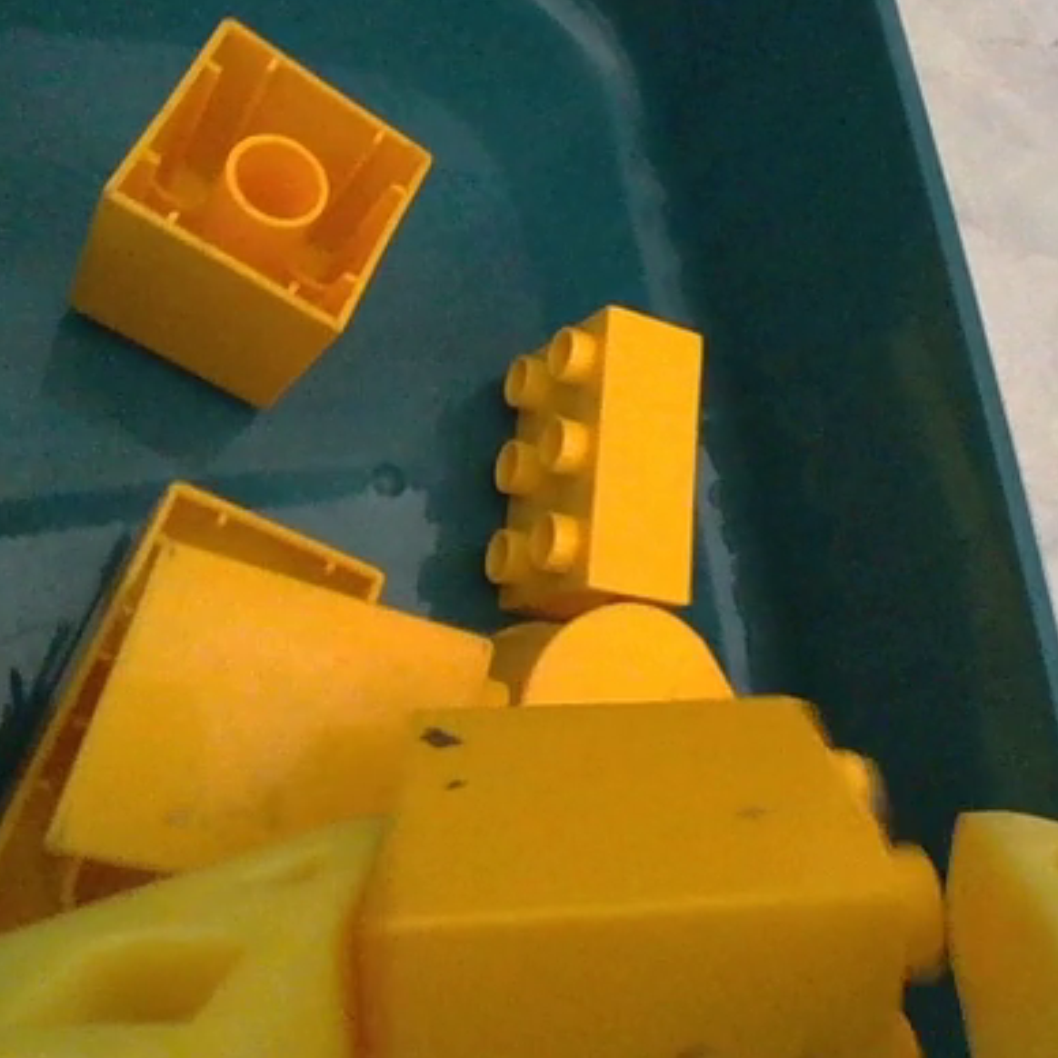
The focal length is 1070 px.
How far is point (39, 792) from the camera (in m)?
0.13
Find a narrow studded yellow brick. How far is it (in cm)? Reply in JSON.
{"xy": [603, 451], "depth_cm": 17.2}
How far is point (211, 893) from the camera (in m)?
0.07
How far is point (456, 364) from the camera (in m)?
0.20
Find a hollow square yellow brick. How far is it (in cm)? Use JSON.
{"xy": [252, 211], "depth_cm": 13.6}
